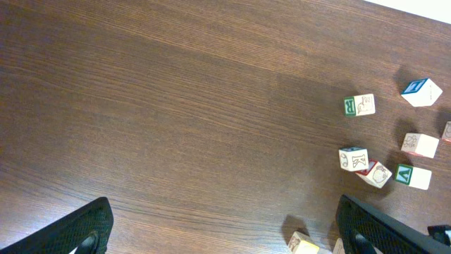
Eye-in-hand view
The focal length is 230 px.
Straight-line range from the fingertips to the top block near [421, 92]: forty centimetres.
